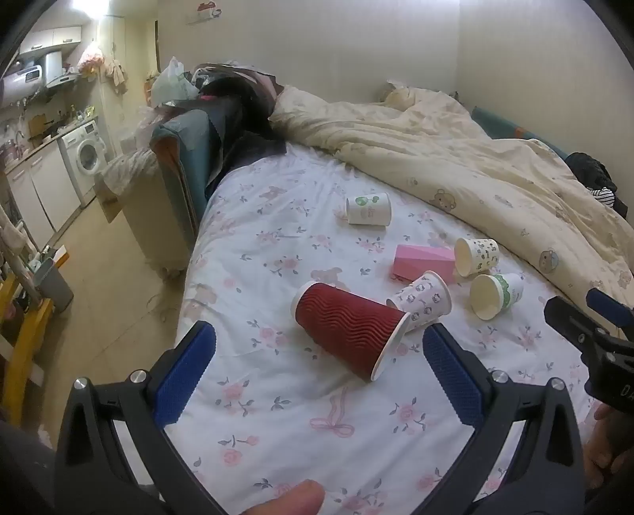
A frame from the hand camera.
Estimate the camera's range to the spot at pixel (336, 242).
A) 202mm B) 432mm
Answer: B
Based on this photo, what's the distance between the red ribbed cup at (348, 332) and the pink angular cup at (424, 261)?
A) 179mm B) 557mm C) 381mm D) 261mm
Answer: A
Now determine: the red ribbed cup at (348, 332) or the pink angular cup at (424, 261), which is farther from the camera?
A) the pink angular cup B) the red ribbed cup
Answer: A
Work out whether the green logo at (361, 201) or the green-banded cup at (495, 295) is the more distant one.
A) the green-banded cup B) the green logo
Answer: B
